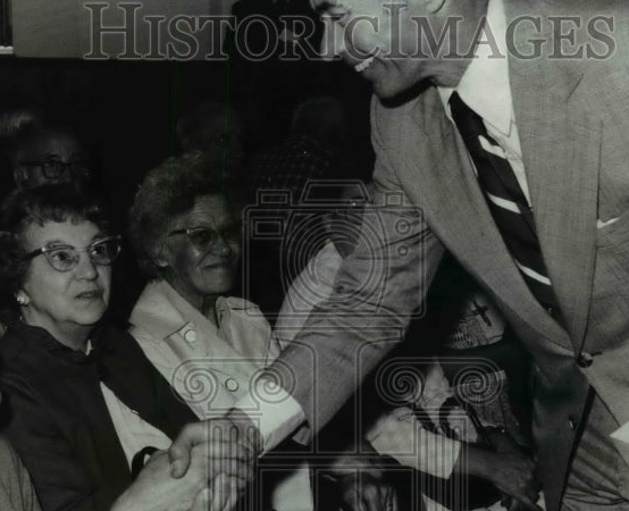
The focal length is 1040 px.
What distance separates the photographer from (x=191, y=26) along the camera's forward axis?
2.97m

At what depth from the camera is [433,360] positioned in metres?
2.51

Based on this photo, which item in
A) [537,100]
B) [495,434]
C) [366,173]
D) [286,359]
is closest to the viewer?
[537,100]

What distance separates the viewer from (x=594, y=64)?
122 cm

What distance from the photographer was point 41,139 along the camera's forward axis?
2.95 m

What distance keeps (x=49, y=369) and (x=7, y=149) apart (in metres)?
1.30

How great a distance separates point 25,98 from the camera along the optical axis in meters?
3.15

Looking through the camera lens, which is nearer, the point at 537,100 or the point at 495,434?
the point at 537,100

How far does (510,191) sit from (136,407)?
2.90ft

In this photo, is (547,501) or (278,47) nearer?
(547,501)

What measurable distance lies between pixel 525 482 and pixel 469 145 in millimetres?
1163

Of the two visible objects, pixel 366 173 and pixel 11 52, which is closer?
pixel 11 52

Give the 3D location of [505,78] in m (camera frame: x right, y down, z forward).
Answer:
(0.25, -0.23, 1.34)

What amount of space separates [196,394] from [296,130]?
58.6 inches

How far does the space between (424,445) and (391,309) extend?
84 cm

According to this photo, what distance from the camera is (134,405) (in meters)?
1.94

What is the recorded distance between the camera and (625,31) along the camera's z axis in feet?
3.88

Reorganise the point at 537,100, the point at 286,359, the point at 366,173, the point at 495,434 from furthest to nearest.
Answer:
the point at 366,173 > the point at 495,434 > the point at 286,359 > the point at 537,100

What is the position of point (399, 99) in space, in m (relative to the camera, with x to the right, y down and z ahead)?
(0.12, -0.22, 1.50)

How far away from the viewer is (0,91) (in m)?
3.22

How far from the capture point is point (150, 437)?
192cm

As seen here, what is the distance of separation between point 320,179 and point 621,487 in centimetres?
182

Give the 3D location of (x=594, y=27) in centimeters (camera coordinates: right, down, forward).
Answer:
(33, -26, 121)
